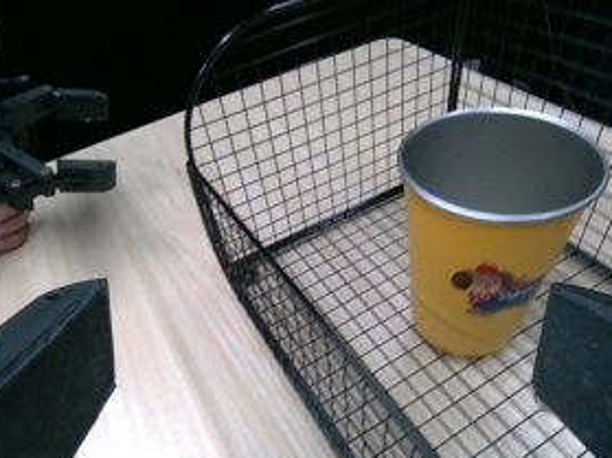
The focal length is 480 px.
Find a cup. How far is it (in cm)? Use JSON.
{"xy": [496, 235], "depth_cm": 18.9}
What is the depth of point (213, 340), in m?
0.31
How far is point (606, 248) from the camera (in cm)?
31.7
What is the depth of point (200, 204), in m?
0.30
